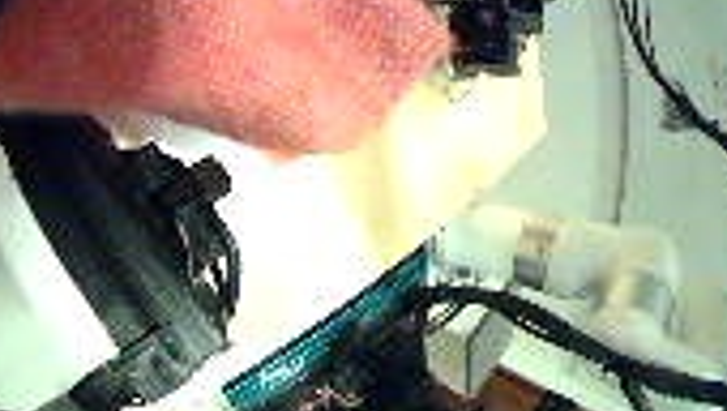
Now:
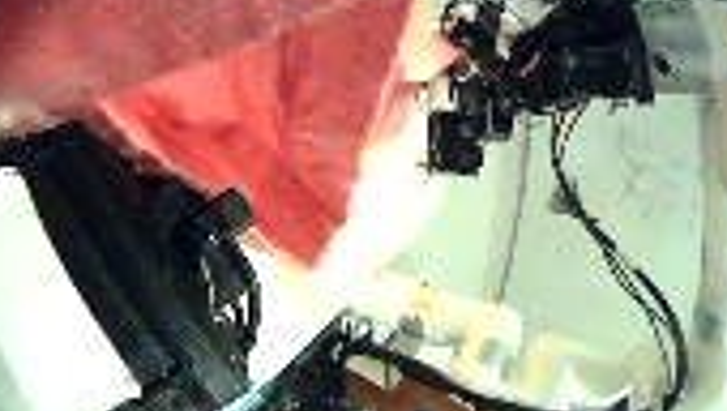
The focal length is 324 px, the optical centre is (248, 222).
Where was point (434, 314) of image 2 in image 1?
[562, 249]
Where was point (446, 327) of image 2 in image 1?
[582, 264]
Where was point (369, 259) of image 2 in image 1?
[465, 173]
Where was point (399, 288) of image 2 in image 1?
[508, 218]
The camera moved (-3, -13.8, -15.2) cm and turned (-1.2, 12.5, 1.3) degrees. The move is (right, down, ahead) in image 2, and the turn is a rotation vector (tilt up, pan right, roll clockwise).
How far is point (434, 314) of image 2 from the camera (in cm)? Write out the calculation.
Same point in image 1: (562, 249)
Lens distortion: too large to triangulate
Estimated depth ≈ 48.6 cm
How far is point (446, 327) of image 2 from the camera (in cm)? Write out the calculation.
Same point in image 1: (582, 264)
Lens distortion: too large to triangulate
Estimated depth ≈ 46.8 cm
